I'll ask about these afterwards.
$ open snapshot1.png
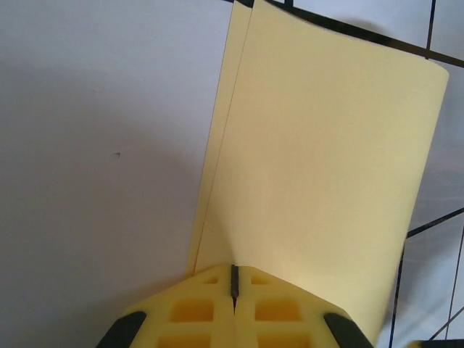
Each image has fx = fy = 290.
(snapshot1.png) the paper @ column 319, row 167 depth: 11 centimeters
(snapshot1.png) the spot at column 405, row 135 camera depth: 15 centimeters
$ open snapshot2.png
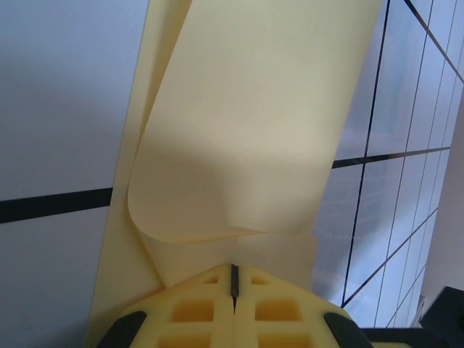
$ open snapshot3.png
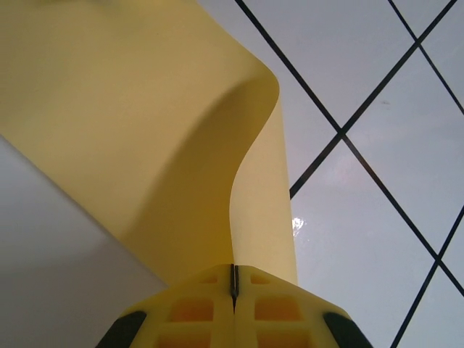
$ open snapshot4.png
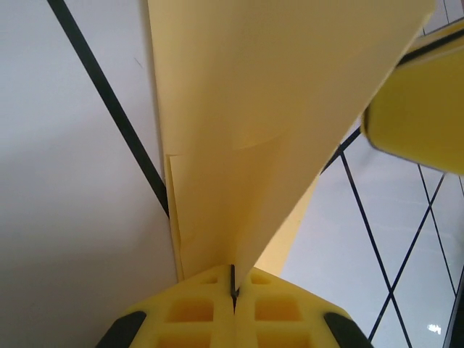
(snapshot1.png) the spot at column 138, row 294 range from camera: 8 centimeters
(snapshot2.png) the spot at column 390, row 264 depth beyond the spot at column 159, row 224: 21 centimeters
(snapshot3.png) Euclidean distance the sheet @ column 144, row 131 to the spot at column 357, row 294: 13 centimeters
